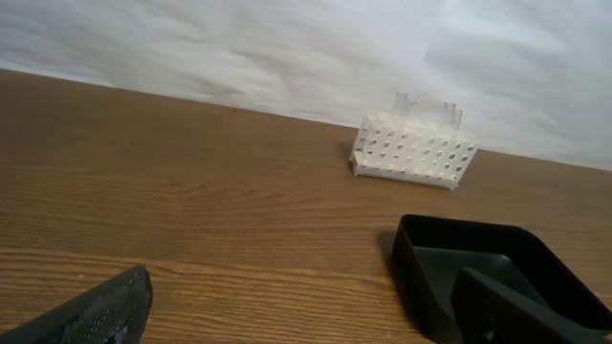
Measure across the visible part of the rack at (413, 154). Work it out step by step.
Actual size ≈ 18.9 cm
Opposite edges: (358, 131), (476, 148)
Apparent size = √((476 − 358)² + (148 − 131)²) = 119 px
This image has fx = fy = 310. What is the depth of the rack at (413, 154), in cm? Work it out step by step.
Distance = focal length × actual size ÷ apparent size = 310 × 18.9 ÷ 119 = 49.2 cm
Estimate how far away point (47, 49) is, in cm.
52.9
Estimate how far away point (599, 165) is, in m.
0.76
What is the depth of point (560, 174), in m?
0.69
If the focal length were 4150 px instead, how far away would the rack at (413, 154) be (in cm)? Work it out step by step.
Distance = focal length × actual size ÷ apparent size = 4150 × 18.9 ÷ 119 = 659.1 cm
